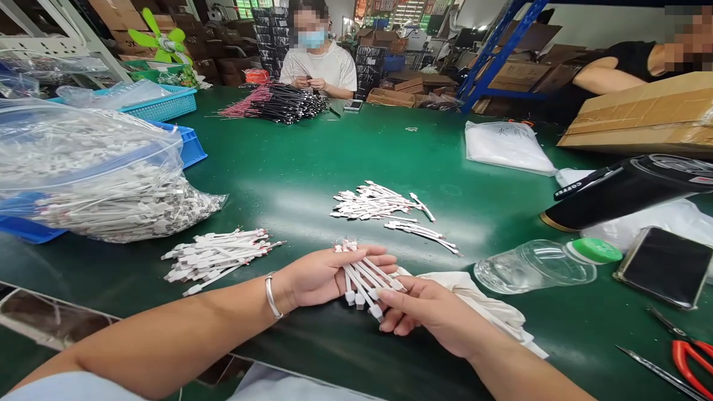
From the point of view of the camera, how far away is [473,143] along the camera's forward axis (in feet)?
2.270

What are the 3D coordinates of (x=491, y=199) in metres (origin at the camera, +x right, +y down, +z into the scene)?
(0.318, -0.006, 0.504)

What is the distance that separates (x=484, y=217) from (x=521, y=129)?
1.891 feet

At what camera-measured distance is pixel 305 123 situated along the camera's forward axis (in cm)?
71.4

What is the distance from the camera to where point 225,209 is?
0.362 metres

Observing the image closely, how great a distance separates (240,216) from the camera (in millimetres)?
354

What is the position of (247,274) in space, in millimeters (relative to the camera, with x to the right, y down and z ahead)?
(-168, 150, 279)

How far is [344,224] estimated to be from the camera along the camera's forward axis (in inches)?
14.78

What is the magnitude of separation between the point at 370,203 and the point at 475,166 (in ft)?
1.351

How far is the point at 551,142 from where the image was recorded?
2.763 feet

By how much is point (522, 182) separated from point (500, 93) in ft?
5.995

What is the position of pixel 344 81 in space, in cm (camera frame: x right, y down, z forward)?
(-7.2, -88.3, 102.9)

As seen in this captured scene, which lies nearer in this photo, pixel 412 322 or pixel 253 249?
pixel 412 322

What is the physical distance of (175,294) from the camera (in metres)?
0.237

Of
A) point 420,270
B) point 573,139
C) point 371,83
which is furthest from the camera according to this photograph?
point 371,83

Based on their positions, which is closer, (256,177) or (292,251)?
(292,251)

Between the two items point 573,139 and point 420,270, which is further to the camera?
point 573,139

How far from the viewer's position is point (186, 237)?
302mm

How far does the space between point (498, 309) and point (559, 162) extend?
30.04 inches

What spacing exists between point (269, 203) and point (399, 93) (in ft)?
7.625

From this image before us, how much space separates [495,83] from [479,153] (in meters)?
1.700

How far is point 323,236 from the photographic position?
0.349m

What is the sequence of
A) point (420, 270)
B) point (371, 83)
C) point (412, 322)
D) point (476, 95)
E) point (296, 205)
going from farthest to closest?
1. point (371, 83)
2. point (476, 95)
3. point (296, 205)
4. point (420, 270)
5. point (412, 322)
